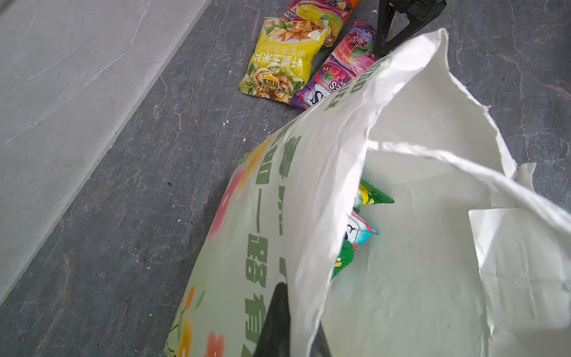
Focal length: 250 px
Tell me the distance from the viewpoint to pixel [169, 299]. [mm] The distance from the camera to pixel [169, 299] is 369 millimeters.
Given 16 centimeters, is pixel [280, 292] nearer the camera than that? yes
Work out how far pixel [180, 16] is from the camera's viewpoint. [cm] Pixel [180, 16] has a depth from the camera of 55.7 centimeters.
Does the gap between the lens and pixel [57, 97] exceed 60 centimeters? no
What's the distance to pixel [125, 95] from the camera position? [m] Along the camera's viewing axis, pixel [125, 95] is 0.517 meters out.
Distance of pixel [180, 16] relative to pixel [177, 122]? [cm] The segment joining pixel [177, 122] and pixel [180, 16] has a length of 26.1 centimeters.
